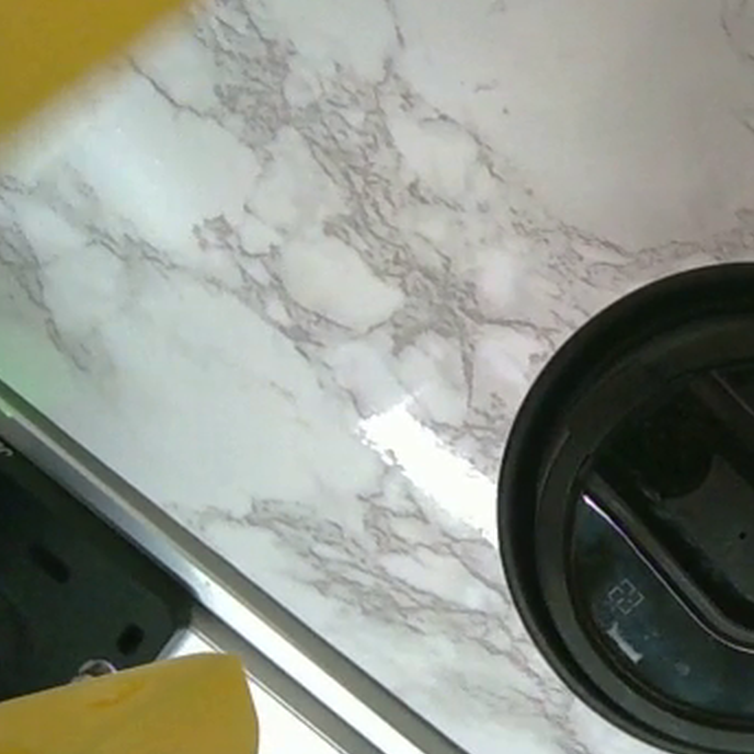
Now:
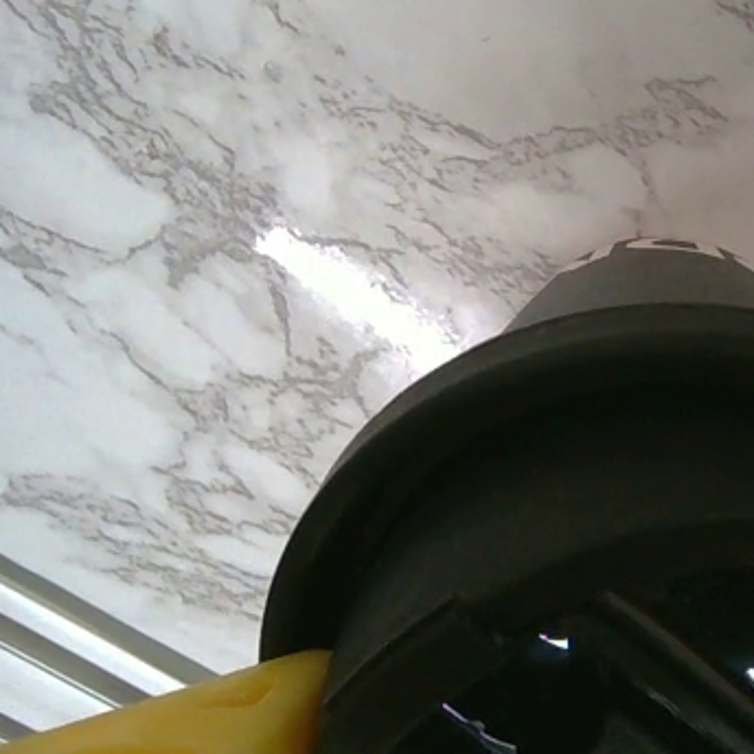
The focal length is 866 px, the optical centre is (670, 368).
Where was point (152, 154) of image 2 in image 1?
[395, 261]
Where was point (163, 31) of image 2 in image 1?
[416, 181]
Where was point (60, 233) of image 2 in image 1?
[325, 316]
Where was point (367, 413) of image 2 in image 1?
hidden
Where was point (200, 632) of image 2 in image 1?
[371, 641]
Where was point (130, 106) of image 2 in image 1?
[387, 229]
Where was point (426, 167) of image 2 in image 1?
[580, 270]
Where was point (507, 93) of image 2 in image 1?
[639, 218]
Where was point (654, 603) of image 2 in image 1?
[744, 378]
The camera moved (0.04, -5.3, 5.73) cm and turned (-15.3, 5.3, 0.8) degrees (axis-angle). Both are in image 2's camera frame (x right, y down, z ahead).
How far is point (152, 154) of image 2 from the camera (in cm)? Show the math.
Match in image 1: (395, 261)
Lens distortion: small
Corrected for the turn = (395, 261) rotated by (15.3, -5.3, -0.8) degrees = (276, 8)
Disparity in y = 8 − 154 = -146 px
Pixels from centre = 8 − 368 = -360 px
Depth = (focal length × move down − pixels from centre × move ahead) ÷ disparity = (866 × (-5.3) − (-360) × 5.73) ÷ (-146) = (-4589.8 − (-2062.8)) ÷ (-146) = -2527 ÷ (-146) = 17.3 cm
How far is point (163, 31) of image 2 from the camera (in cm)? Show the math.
Match in image 1: (416, 181)
Lens distortion: small
Corrected for the turn = (416, 181) rotated by (15.3, -5.3, -0.8) degrees = (289, -90)
Disparity in x = 289 − 163 = 126 px
Pixels from centre = 289 − 670 = -381 px
Depth = (focal length × move right − pixels from centre × move ahead) ÷ disparity = (866 × 0.04 − (-381) × 5.73) ÷ 126 = (34.64 − (-2183.13)) ÷ 126 = 2217.77 ÷ 126 = 17.6 cm
